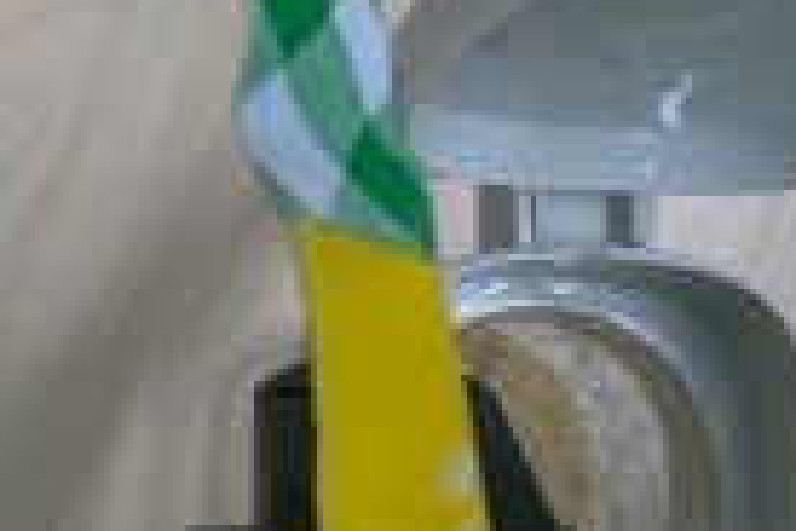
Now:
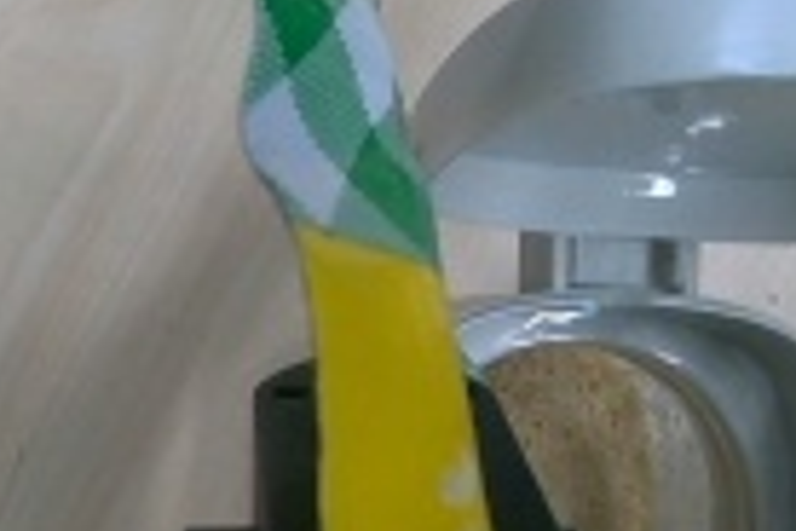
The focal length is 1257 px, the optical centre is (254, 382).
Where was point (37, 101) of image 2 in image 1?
out of view
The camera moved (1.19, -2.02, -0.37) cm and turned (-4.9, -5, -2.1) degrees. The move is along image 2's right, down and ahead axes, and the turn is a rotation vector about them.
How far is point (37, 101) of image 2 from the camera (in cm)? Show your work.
Match in image 1: out of view, so can't triangulate
Depth ≈ 27.0 cm
